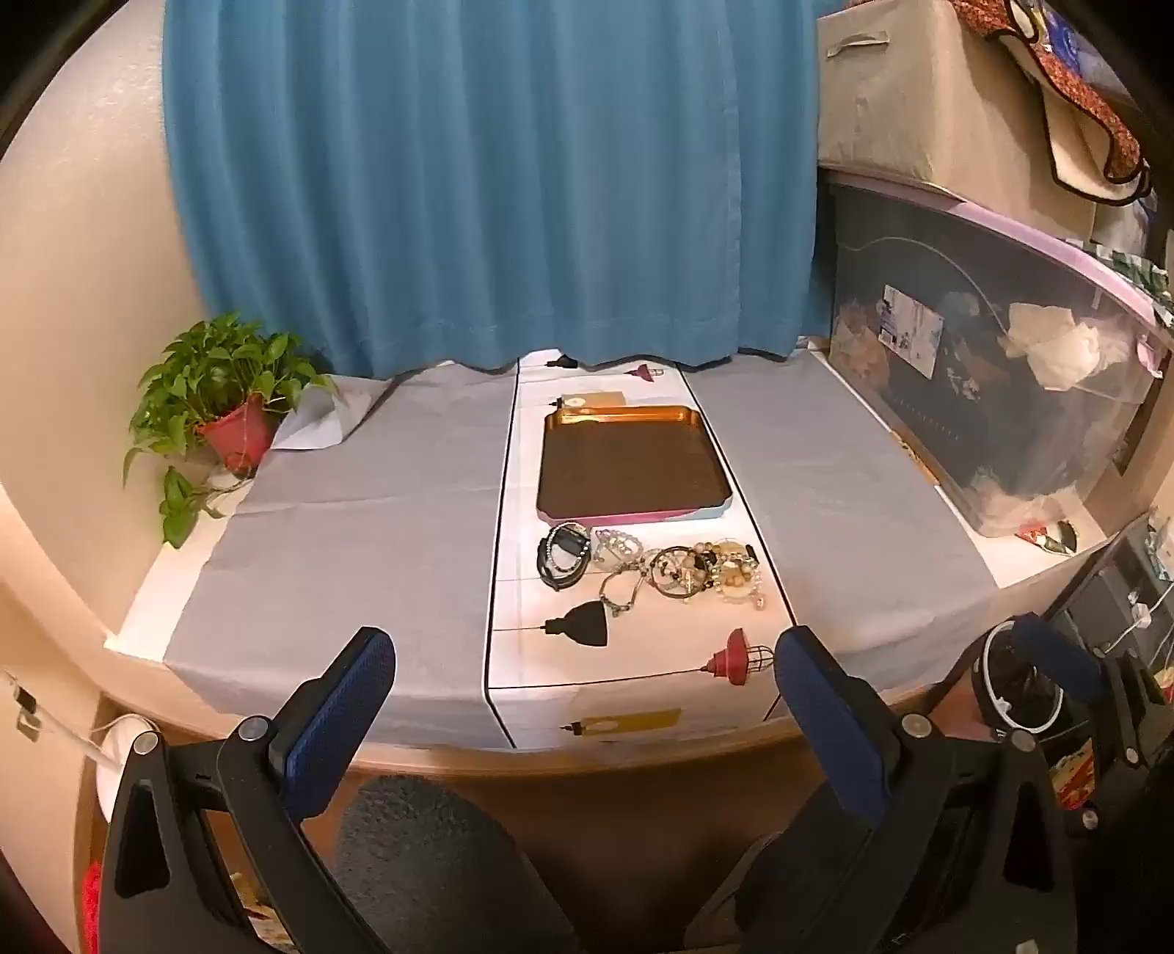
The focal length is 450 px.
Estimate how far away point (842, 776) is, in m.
0.07
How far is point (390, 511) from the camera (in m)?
0.60
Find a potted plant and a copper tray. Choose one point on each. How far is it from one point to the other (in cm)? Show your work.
Potted plant: pixel (221, 385), depth ≈ 58.0 cm
Copper tray: pixel (637, 461), depth ≈ 65.2 cm
Difference in the image plane ≈ 72.2 cm
Depth difference = 65.2 - 58.0 = 7.2 cm
Total distance = sqrt(difference in the image plane^2 + depth difference^2) = sqrt(72.2^2 + 7.2^2) = 72.6 cm
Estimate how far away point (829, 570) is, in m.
0.48
